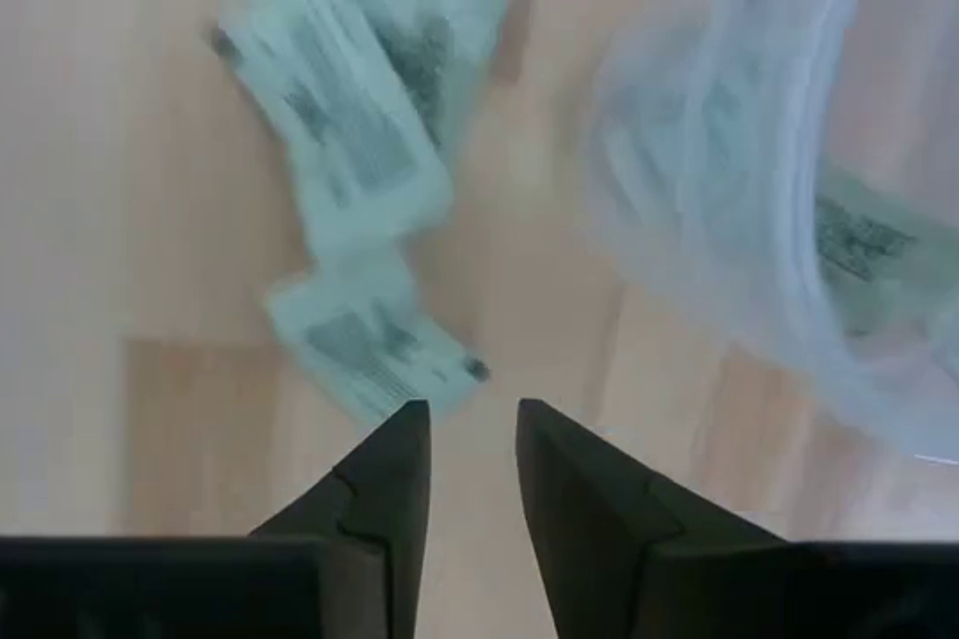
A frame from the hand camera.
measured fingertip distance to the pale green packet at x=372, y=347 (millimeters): 49
